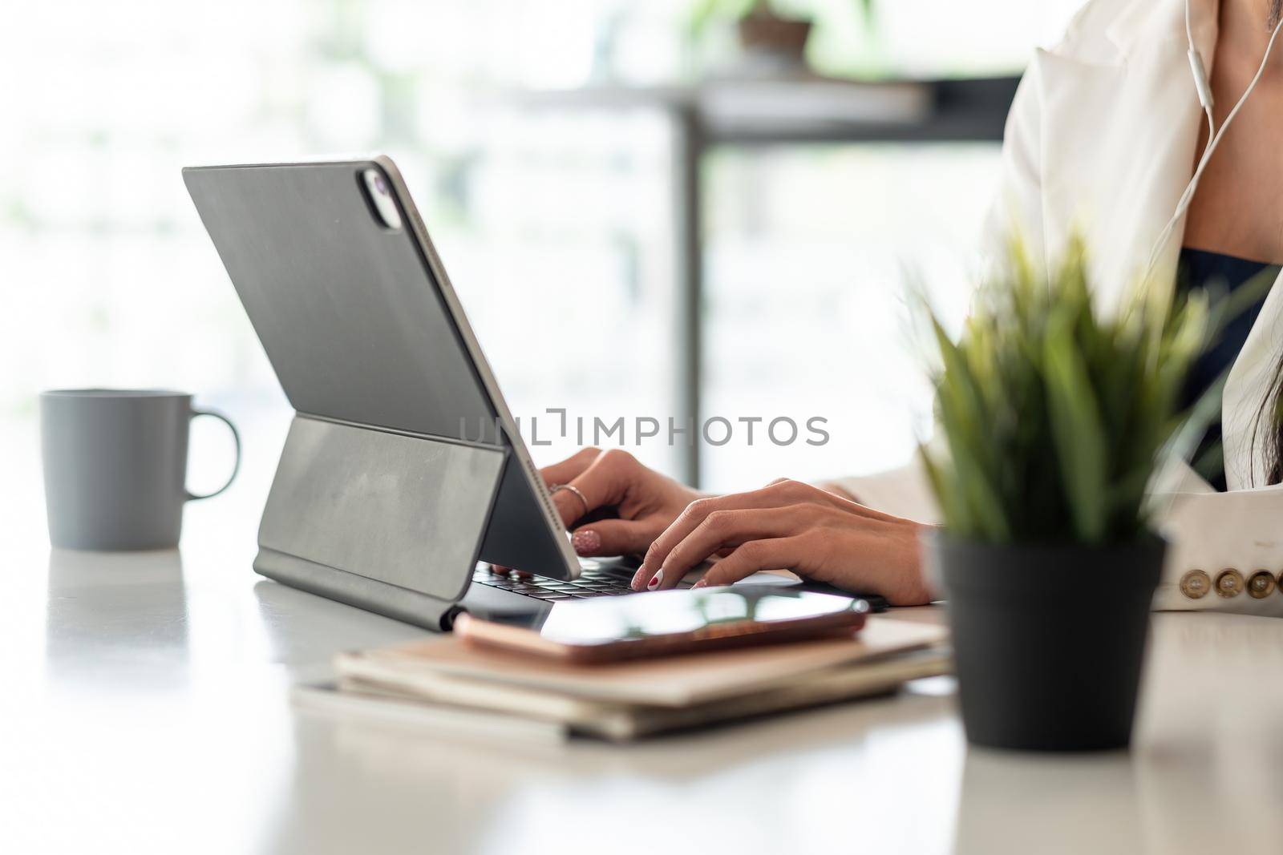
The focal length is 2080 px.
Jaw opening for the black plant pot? 7.9 cm.
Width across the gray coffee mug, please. 9.5 cm.
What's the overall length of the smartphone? 15.5 cm.
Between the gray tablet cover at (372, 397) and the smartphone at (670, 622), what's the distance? 27.0 cm.
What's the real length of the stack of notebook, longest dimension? 24.1 cm.
